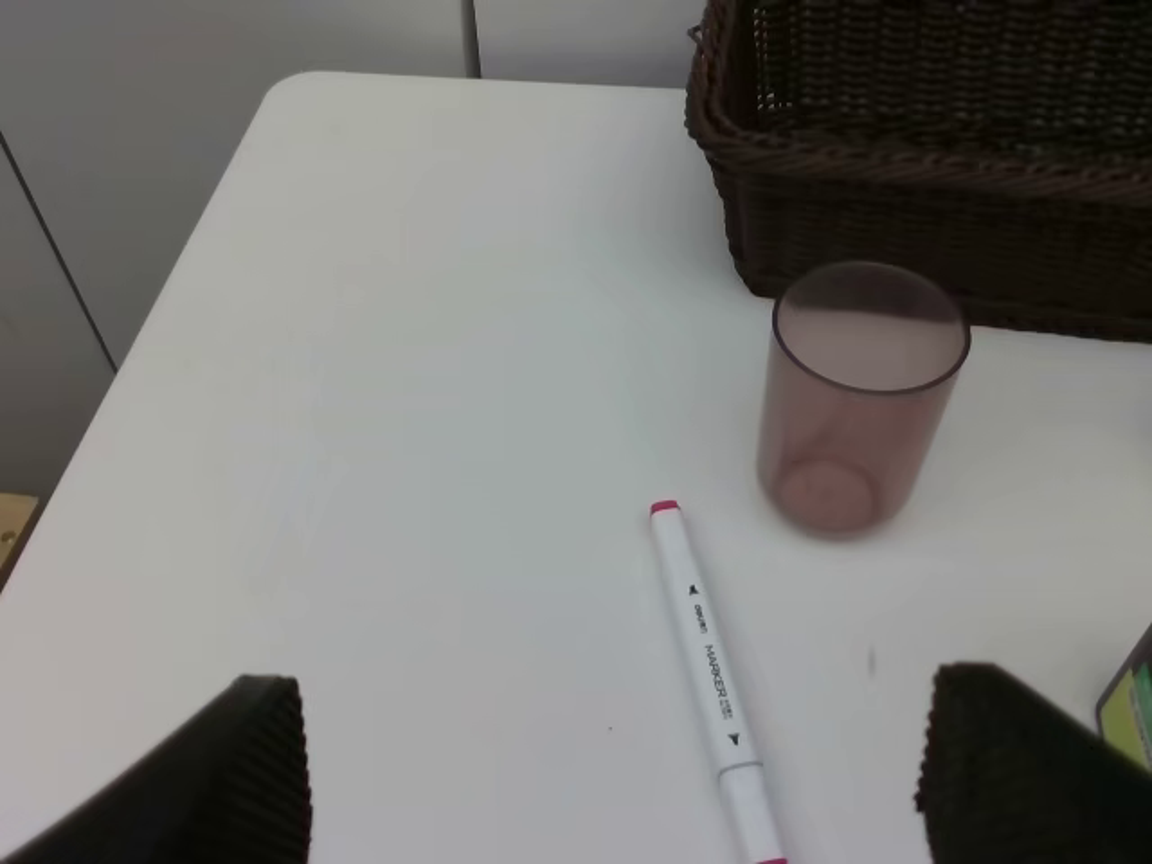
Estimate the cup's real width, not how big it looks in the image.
58 mm
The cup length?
101 mm
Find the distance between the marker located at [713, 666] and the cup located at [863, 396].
101 mm
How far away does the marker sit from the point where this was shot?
361 mm
